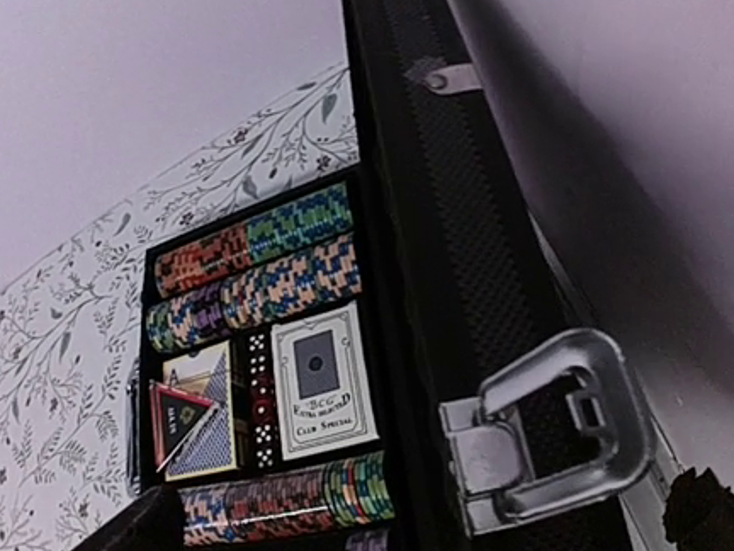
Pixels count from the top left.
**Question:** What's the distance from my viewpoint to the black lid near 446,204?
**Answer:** Approx. 133 mm.

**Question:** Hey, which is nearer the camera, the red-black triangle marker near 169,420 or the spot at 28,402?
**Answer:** The red-black triangle marker near 169,420.

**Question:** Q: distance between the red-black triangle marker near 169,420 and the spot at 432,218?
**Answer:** Approx. 316 mm.

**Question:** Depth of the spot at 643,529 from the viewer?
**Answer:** Approx. 254 mm.

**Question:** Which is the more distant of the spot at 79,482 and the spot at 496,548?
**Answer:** The spot at 79,482.

